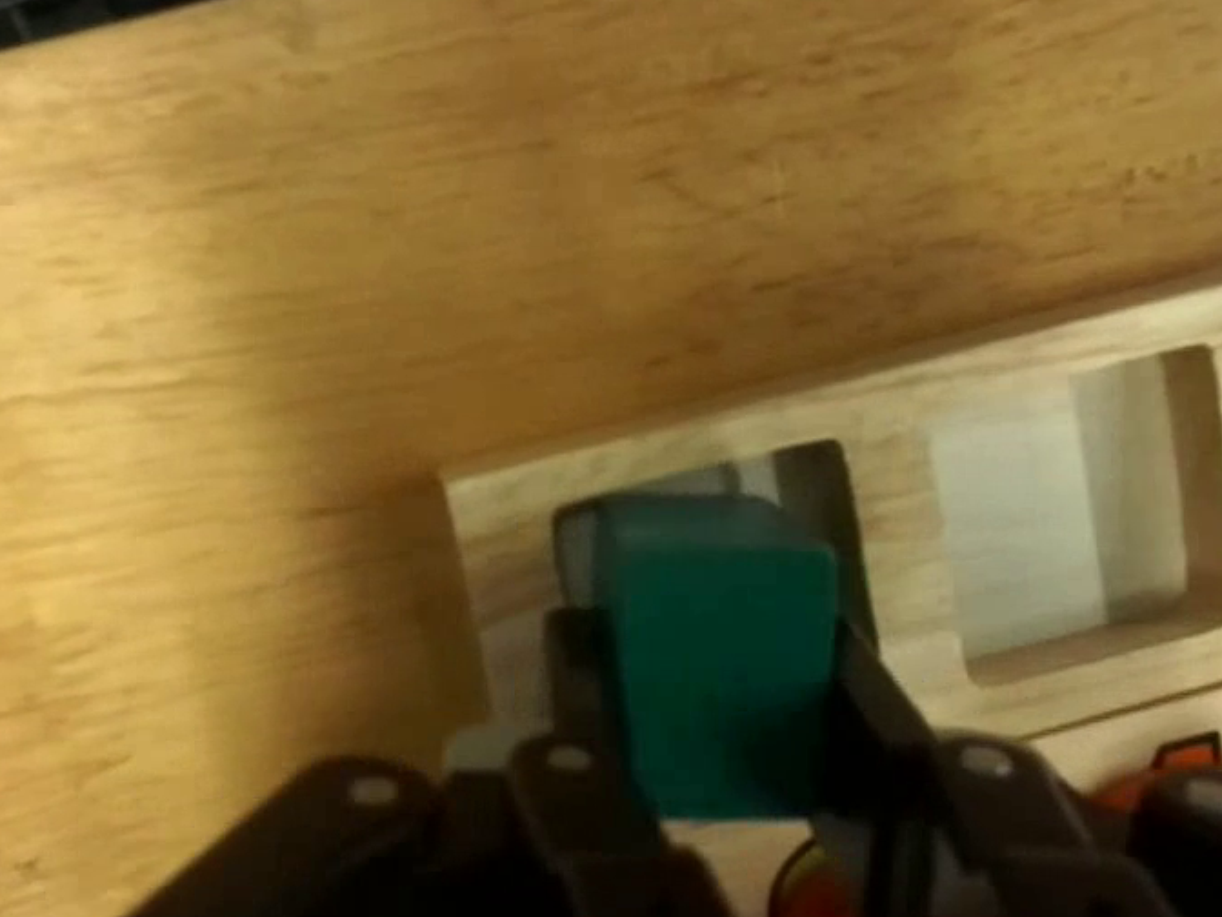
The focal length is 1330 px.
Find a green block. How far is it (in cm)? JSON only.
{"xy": [711, 570], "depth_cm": 14.4}
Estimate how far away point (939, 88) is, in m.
0.17
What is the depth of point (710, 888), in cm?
10.0
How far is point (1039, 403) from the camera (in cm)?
18.0
